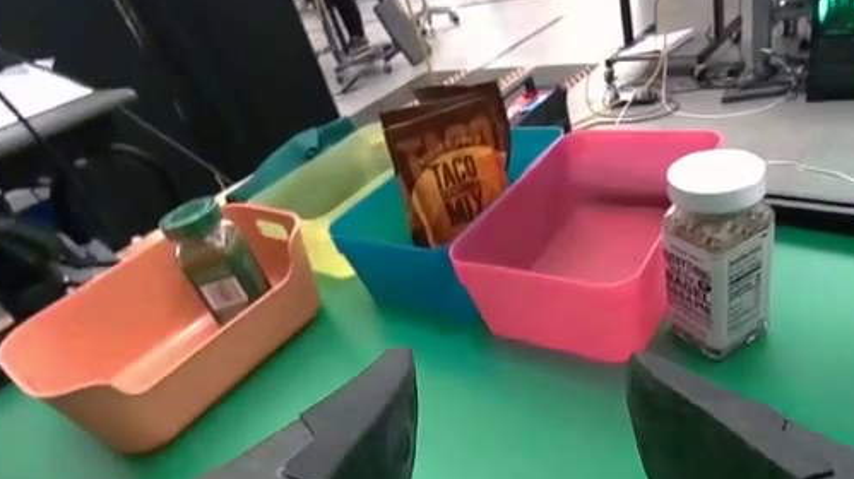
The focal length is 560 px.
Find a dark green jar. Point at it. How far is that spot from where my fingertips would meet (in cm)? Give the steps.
Where the fingertips would meet: pixel (531, 371), depth ≈ 10.9 cm
Dark green jar: pixel (214, 257), depth ≈ 41.7 cm
Forward = object depth - fingertip depth = 41.7 - 10.9 = 30.8 cm
Right of the fingertips ≈ -20.7 cm
Down from the fingertips ≈ -3.2 cm
Total distance = √(forward² + right² + down²) = √(30.8² + (-20.7)² + (-3.2)²) = 37.2 cm
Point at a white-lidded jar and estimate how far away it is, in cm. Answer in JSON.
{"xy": [719, 250], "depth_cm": 27.2}
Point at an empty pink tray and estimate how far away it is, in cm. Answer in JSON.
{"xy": [579, 257], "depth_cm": 42.8}
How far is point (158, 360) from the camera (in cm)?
46.6
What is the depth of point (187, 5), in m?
1.922
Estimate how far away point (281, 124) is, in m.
2.209
